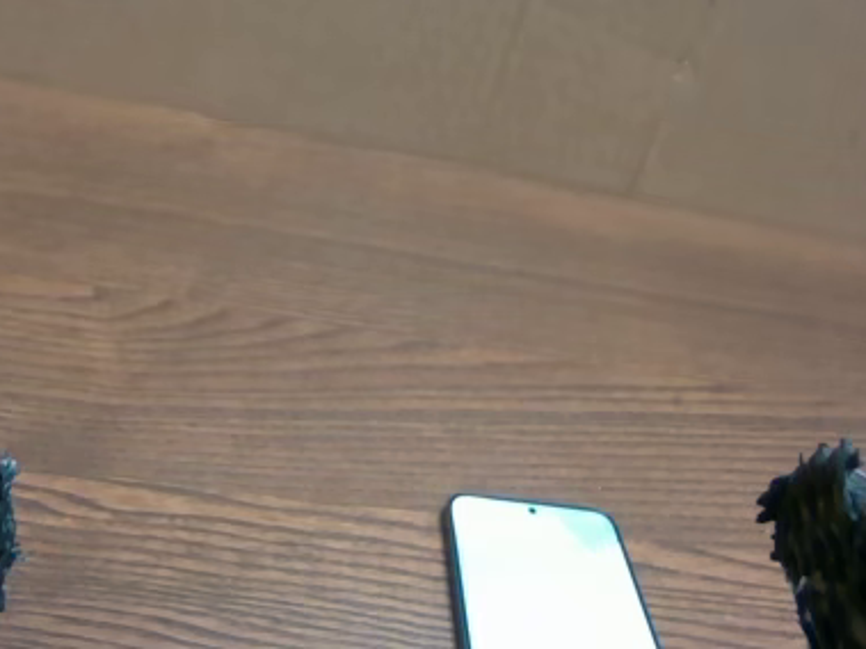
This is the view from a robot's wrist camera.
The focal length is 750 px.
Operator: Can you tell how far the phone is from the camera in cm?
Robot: 28.9 cm.
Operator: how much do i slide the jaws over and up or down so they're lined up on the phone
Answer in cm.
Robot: 6.6 cm to the right / 17.9 cm down.
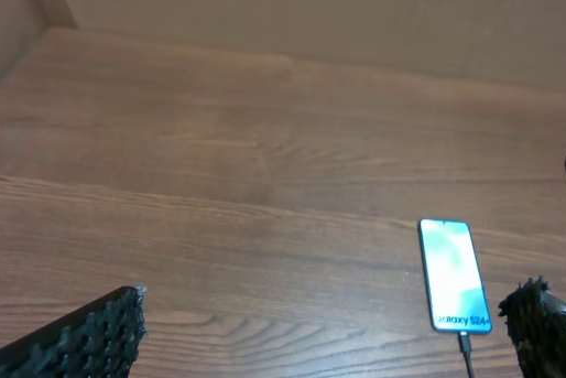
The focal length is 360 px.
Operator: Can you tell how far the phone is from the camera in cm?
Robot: 48.6 cm.
